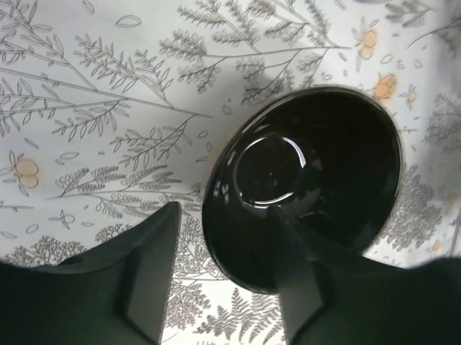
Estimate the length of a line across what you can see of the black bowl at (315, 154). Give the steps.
True span ~ 10.7 cm
Opposite edges: (203, 229), (399, 139)
Span in the image = sqrt((399 - 203)**2 + (229 - 139)**2) = 216 px
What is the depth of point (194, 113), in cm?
16.6
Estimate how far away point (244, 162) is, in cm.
17.2
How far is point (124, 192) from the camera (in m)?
0.171
